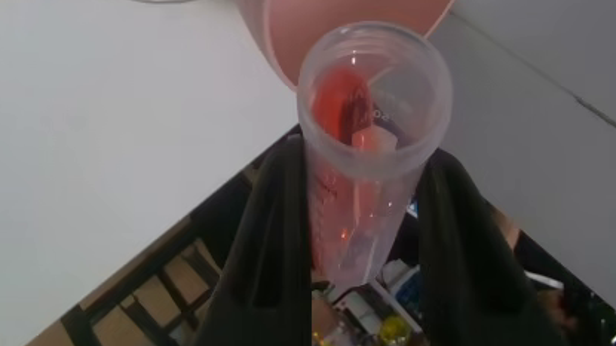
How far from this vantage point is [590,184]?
43.5 centimetres

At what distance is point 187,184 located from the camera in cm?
36.7

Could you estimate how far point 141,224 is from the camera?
0.36 m

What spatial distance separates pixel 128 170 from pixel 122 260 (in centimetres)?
9.3

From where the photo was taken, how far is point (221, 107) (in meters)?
0.34

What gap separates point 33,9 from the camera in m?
0.21

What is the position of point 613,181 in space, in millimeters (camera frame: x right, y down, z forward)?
(265, 8, 408)

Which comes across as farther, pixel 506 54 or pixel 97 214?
pixel 506 54

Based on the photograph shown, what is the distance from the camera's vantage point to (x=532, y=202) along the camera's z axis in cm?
52.3

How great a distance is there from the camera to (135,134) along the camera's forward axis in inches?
11.82

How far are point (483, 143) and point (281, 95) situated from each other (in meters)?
0.28

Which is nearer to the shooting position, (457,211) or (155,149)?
(457,211)

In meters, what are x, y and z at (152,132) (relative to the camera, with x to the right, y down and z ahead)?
(-0.099, -0.025, 0.309)

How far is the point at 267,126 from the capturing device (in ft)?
1.27

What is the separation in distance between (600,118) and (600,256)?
174 mm

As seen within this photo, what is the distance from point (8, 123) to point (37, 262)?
0.12m

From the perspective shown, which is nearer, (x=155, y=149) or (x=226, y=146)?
(x=155, y=149)
